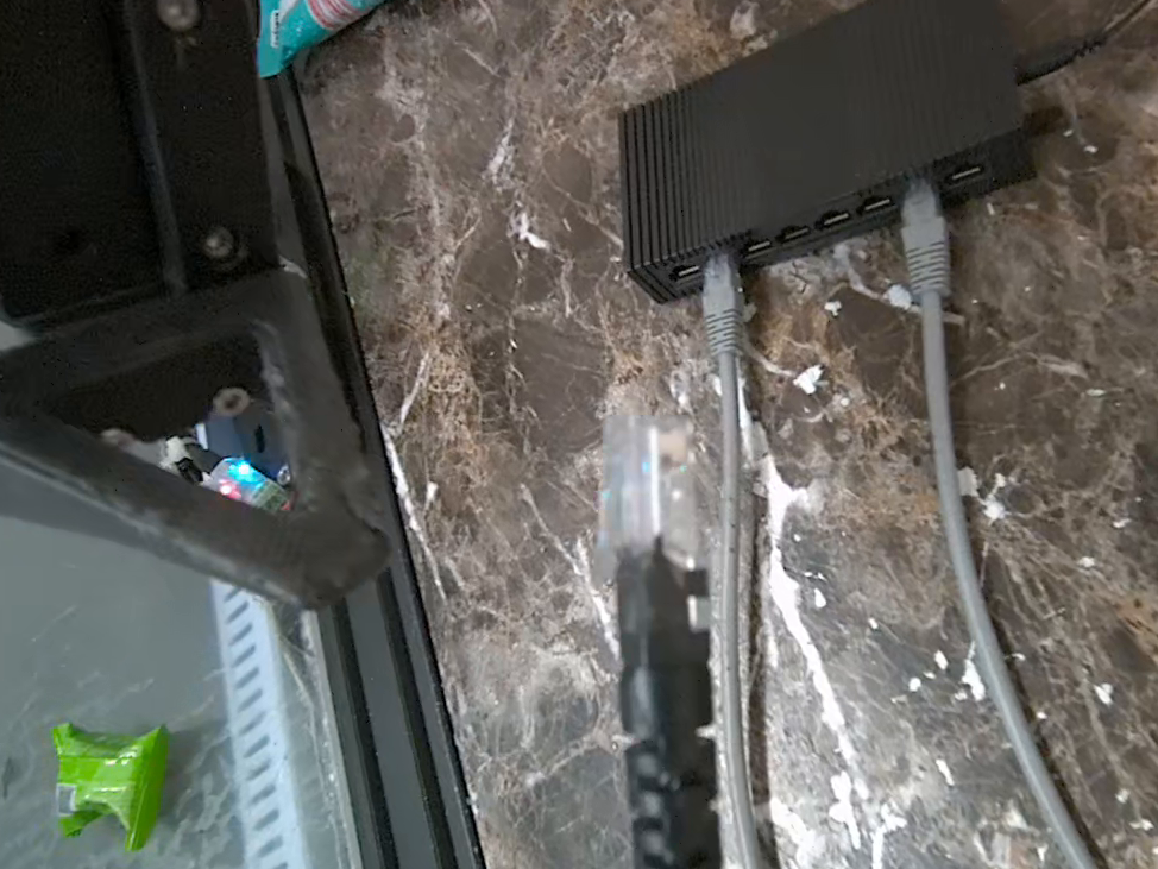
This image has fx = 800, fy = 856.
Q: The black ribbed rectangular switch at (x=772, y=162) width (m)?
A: About 0.070 meters, judging by the image.
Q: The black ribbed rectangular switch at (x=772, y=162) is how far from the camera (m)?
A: Looks like 0.275 meters.
